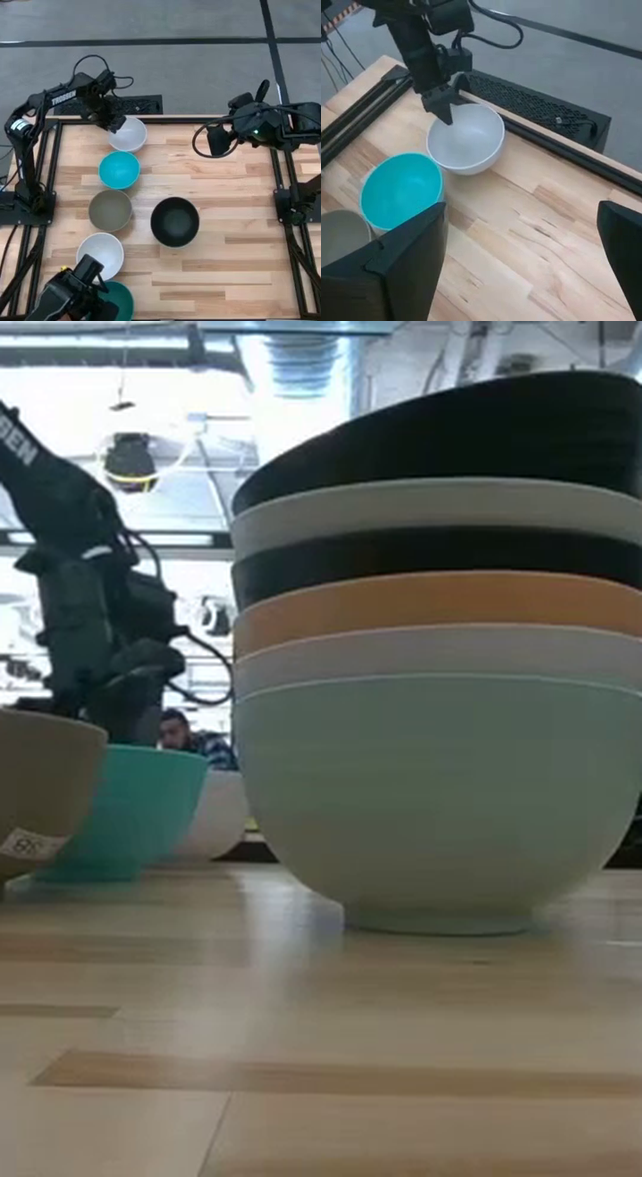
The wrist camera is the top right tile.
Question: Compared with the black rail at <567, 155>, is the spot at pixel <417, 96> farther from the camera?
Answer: yes

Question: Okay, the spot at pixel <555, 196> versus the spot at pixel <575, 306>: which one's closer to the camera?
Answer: Between the spot at pixel <555, 196> and the spot at pixel <575, 306>, the one closer to the camera is the spot at pixel <575, 306>.

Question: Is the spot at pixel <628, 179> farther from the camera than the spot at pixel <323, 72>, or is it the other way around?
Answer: For the spot at pixel <628, 179> versus the spot at pixel <323, 72>, the deeper object is the spot at pixel <323, 72>.

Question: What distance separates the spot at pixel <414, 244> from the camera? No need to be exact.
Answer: Seen from the camera, the spot at pixel <414, 244> lies at a depth of 7 cm.

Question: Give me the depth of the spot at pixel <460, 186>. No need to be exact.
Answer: Relative to the camera, the spot at pixel <460, 186> sits at a depth of 58 cm.

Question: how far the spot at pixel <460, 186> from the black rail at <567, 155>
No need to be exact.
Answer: Measured point to point, the spot at pixel <460, 186> and the black rail at <567, 155> are 22 cm apart.

